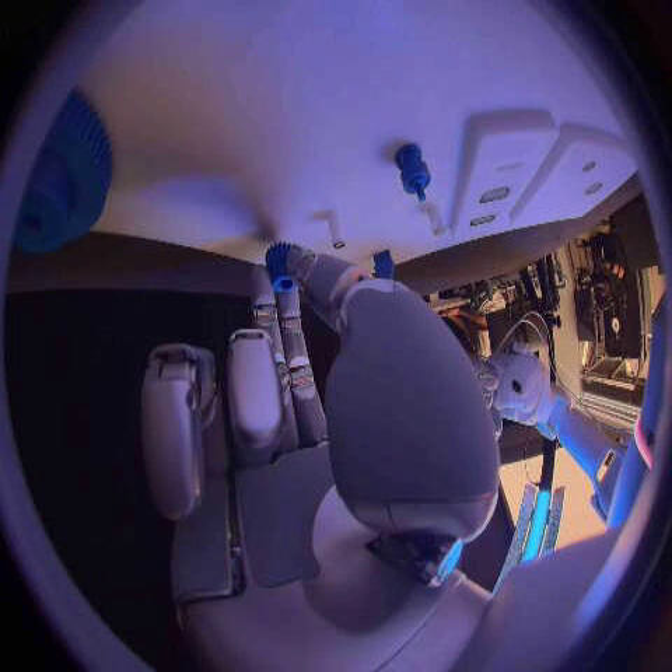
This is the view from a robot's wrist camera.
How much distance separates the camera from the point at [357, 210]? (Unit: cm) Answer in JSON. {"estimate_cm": 11.2}
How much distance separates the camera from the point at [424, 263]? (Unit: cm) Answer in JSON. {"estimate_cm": 24.9}
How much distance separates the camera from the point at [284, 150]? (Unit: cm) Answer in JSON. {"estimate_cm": 6.1}
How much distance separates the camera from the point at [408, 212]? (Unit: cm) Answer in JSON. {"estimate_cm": 12.0}
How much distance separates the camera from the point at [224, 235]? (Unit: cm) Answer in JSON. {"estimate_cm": 10.1}
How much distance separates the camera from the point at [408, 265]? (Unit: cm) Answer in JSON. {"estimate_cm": 24.7}
